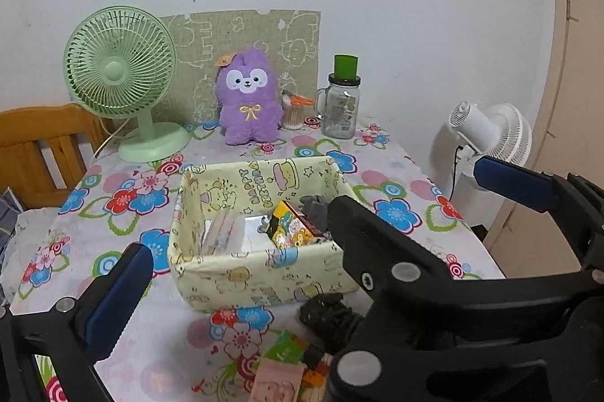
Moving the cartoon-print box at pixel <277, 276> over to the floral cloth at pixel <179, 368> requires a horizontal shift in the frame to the left.
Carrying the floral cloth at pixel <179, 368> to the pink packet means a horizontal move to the right in the frame.
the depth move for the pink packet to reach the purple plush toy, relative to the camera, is farther
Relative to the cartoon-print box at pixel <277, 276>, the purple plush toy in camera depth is farther.
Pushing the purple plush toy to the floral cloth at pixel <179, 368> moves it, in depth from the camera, closer
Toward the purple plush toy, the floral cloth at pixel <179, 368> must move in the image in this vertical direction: up.
